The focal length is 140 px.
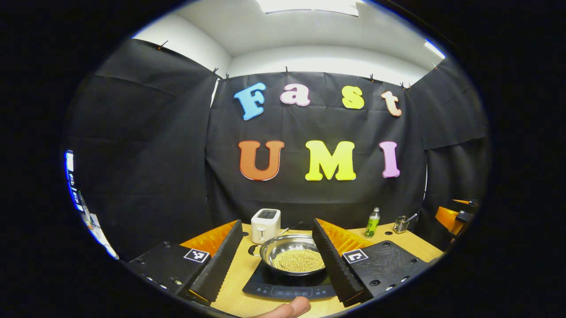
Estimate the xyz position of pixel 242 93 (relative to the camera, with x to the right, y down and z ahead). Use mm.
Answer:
(-317, -640, 1015)

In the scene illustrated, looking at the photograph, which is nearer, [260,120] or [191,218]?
[191,218]

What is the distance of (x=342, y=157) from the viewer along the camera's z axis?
2.852 ft

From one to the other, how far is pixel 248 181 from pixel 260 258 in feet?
1.871

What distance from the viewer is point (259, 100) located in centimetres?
99.5

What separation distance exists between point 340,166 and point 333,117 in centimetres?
38.9

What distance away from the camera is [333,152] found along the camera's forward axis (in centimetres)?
88.6

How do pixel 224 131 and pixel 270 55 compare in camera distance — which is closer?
pixel 224 131

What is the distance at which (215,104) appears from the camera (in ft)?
3.342

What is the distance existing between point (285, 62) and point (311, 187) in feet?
4.960

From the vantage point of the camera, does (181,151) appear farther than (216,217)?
No

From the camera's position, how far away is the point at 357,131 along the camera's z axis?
0.867m

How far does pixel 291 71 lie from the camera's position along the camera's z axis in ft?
3.488

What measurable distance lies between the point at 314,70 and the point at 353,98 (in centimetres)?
54.1

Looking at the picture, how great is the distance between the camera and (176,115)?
0.703 metres

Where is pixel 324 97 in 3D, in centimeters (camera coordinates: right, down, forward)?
(33.1, -55.3, 93.7)

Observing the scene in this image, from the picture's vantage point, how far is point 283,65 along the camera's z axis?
1218 mm
